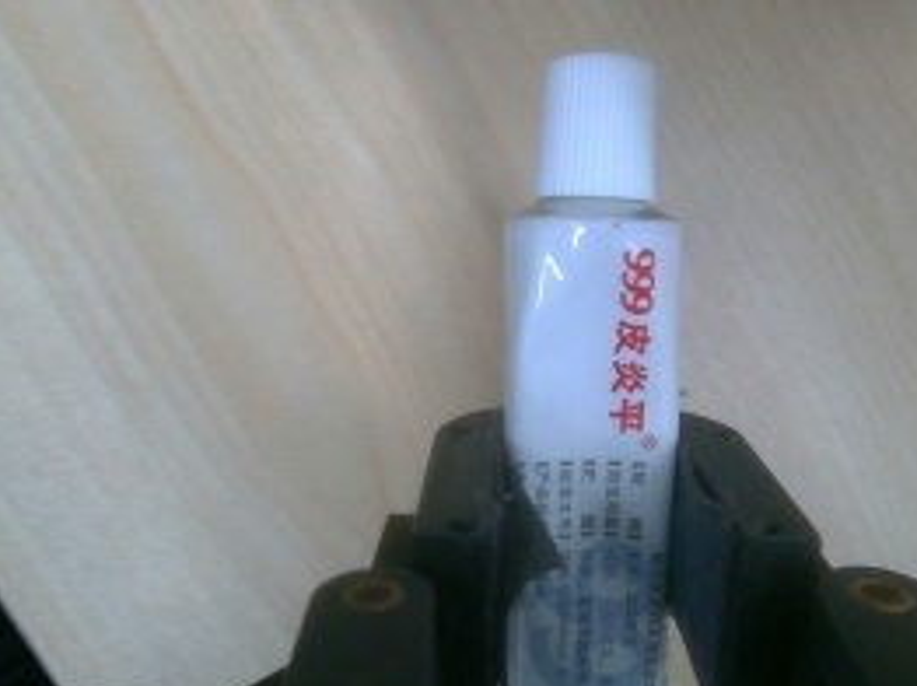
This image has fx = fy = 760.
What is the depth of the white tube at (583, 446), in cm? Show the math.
Actual span ≈ 2.0 cm
Opposite edges: (509, 445), (673, 448)
Span in pixels = √((673 - 509)² + (448 - 445)²) = 164 px
Depth = focal length · actual span / span in pixels = 760 · 2.0 / 164 = 9.3 cm
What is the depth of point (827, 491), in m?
0.142
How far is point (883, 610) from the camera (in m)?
0.069
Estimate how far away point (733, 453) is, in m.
0.093
